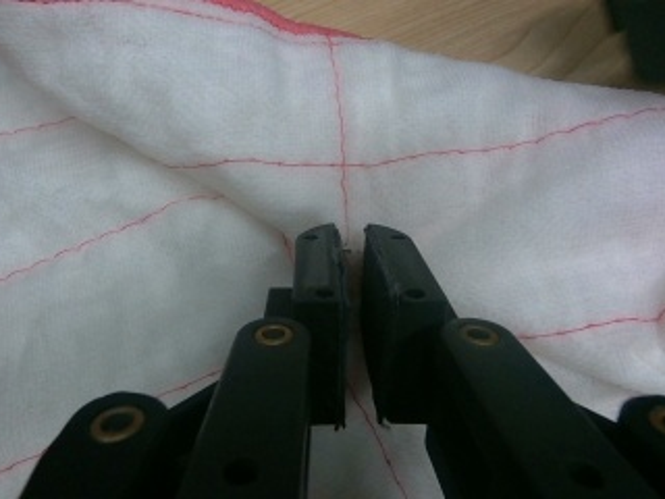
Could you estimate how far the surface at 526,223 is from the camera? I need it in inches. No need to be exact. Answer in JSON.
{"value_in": 4}
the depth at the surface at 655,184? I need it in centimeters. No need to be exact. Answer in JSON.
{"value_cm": 10}
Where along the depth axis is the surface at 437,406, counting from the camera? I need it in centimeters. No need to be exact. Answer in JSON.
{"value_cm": 7}
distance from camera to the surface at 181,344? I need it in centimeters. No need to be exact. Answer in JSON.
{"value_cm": 11}
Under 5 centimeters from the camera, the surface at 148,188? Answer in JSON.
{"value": false}
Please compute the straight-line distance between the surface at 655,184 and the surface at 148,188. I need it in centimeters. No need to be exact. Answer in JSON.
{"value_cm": 12}
